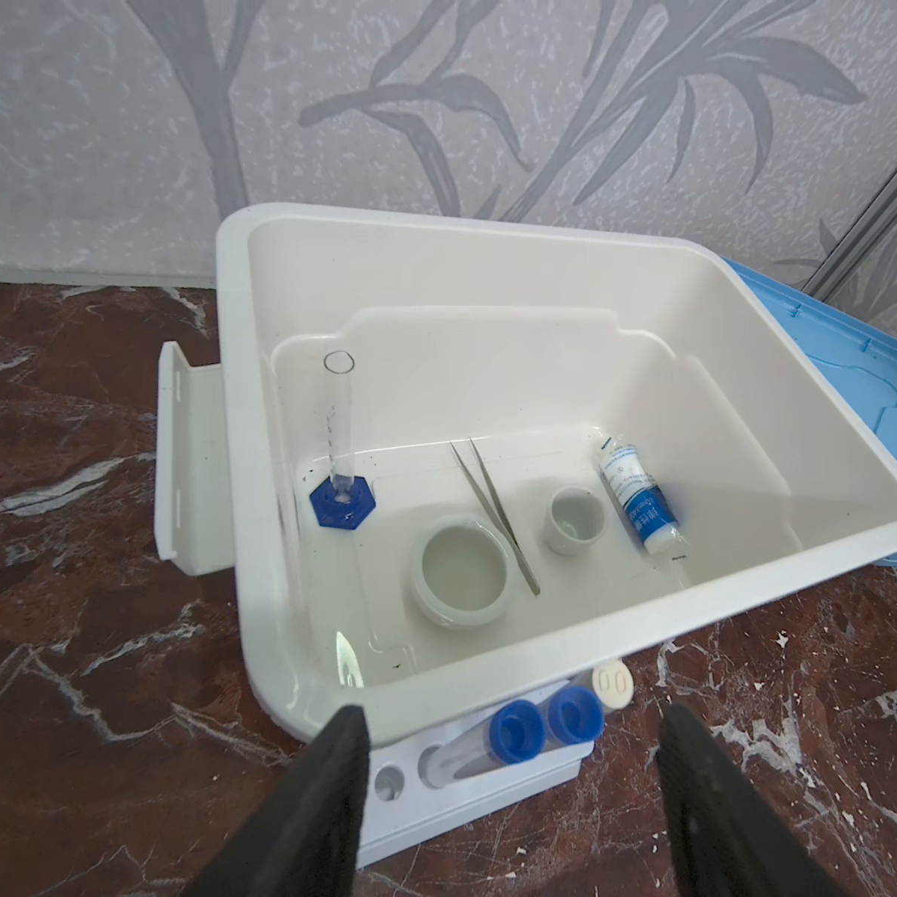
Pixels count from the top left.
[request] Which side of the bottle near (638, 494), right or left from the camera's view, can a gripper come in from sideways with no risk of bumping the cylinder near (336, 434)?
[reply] right
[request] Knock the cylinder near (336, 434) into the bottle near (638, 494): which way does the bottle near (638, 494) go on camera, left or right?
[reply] right
